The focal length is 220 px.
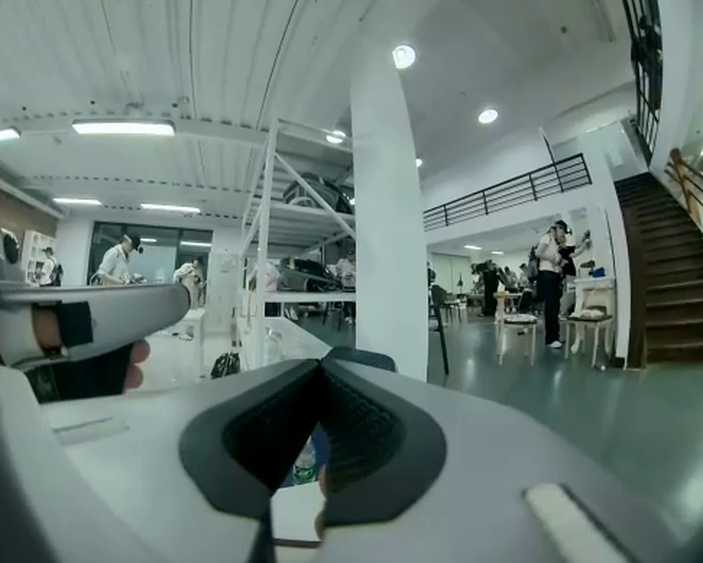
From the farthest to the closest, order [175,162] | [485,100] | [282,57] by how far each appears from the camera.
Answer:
[485,100] → [175,162] → [282,57]

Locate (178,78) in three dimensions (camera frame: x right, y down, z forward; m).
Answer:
(-1.548, -1.838, 1.123)

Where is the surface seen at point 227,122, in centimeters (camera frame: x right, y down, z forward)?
(-138.7, -181.0, 187.0)

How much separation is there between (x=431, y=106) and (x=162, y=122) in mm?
5544

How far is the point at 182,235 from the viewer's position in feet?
14.585

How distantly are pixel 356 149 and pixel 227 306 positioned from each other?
497.9cm

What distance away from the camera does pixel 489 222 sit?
520.3 cm

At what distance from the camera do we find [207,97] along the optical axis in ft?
4.764

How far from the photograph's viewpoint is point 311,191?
99.4cm

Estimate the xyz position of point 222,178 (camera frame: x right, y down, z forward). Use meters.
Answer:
(-2.221, -1.754, 3.125)

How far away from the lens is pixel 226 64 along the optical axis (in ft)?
3.749

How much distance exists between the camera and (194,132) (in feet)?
5.690

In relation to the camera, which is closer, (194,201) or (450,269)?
(194,201)

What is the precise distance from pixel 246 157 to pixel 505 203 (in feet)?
19.912

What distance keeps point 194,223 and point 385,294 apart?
5610mm

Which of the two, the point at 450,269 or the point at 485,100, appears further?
the point at 450,269

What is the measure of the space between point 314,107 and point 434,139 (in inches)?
207.48

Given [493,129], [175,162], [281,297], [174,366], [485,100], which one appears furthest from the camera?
[493,129]

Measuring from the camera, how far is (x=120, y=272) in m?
1.494

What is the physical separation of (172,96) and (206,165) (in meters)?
1.480

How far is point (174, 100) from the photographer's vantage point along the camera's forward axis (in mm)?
1347

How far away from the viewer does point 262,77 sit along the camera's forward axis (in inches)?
54.20

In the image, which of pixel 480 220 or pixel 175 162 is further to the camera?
pixel 480 220
